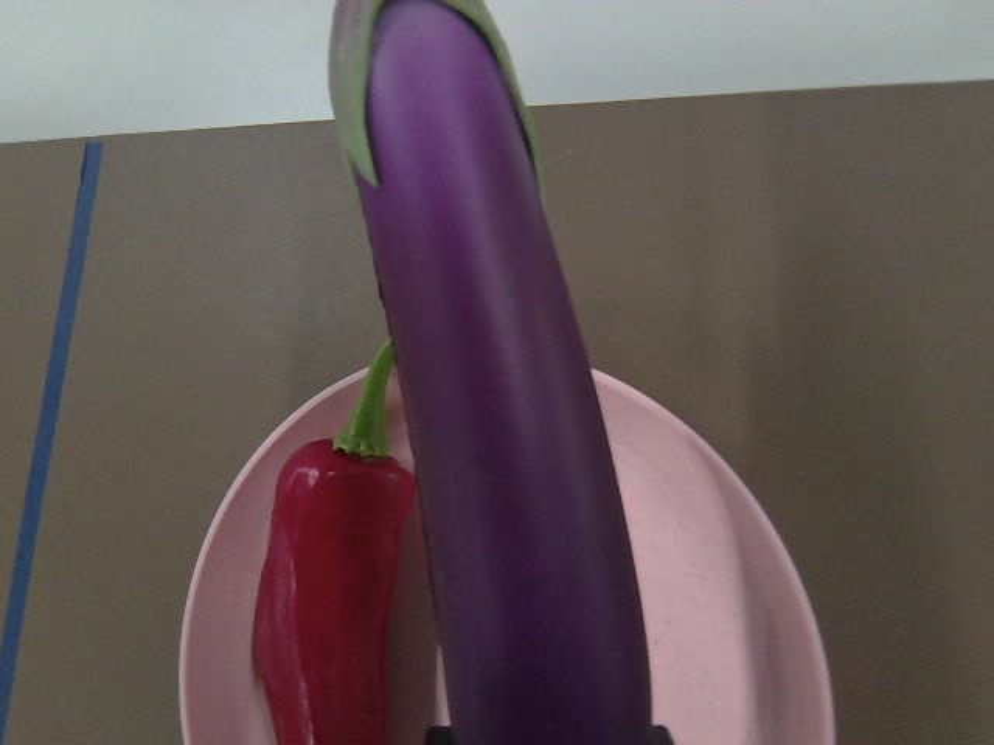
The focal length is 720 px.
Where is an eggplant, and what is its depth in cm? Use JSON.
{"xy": [525, 531], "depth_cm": 10.0}
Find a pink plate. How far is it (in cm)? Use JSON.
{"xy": [740, 671], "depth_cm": 20.8}
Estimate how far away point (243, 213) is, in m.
0.303
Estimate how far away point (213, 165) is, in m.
0.312
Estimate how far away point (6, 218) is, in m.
0.347
